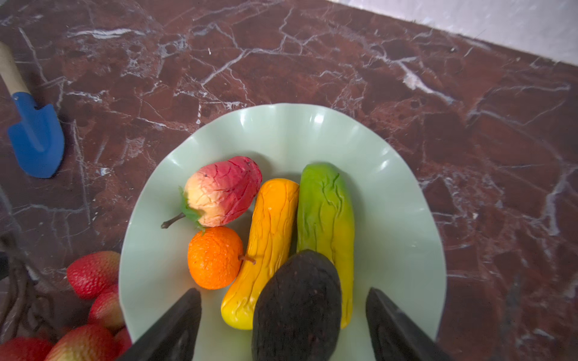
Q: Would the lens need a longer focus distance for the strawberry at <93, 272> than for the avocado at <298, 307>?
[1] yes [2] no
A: [1]
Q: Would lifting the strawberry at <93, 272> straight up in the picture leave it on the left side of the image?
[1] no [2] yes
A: [2]
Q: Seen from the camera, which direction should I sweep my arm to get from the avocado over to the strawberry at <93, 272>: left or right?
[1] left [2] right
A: [1]
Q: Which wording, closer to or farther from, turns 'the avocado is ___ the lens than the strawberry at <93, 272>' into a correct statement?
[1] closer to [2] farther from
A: [1]
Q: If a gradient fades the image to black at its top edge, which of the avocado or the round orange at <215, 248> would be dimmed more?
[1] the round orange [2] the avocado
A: [1]
